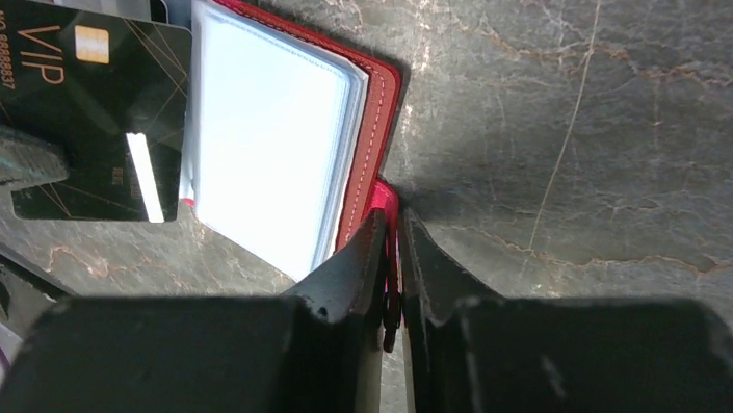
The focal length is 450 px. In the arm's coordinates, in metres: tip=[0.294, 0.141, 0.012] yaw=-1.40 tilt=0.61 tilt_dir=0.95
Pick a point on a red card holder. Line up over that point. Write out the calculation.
Red card holder: pixel (369, 194)
Going straight down, the gripper lands at: (400, 208)
Offset right in the image ≈ -0.010 m
Offset up in the image ≈ 0.006 m
Image right, in the arm's axes = (cos(yaw), sin(yaw)) = (cos(-1.40), sin(-1.40)) = (0.170, -0.985)
Image up, in the arm's axes = (-sin(yaw), cos(yaw)) = (0.985, 0.170)
Move = offset right × image right + offset up × image up = -0.010 × (0.170, -0.985) + 0.006 × (0.985, 0.170) = (0.004, 0.011) m
New position = tip + move = (0.294, 0.141) + (0.004, 0.011) = (0.298, 0.152) m
Length of the move = √(0.004² + 0.011²) = 0.012 m
Lined up to begin with (within 0.02 m)? 0.012 < 0.02, so yes
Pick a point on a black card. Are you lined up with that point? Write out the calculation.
Black card: pixel (87, 69)
Going straight down, the gripper lands at: (400, 208)
Offset right in the image ≈ -0.098 m
Offset up in the image ≈ 0.045 m
Image right, in the arm's axes = (cos(yaw), sin(yaw)) = (cos(-1.40), sin(-1.40)) = (0.170, -0.985)
Image up, in the arm's axes = (-sin(yaw), cos(yaw)) = (0.985, 0.170)
Move = offset right × image right + offset up × image up = -0.098 × (0.170, -0.985) + 0.045 × (0.985, 0.170) = (0.028, 0.104) m
New position = tip + move = (0.294, 0.141) + (0.028, 0.104) = (0.322, 0.245) m
Length of the move = √(0.028² + 0.104²) = 0.108 m
Lined up (within 0.02 m)? 0.108 ≥ 0.02, so no
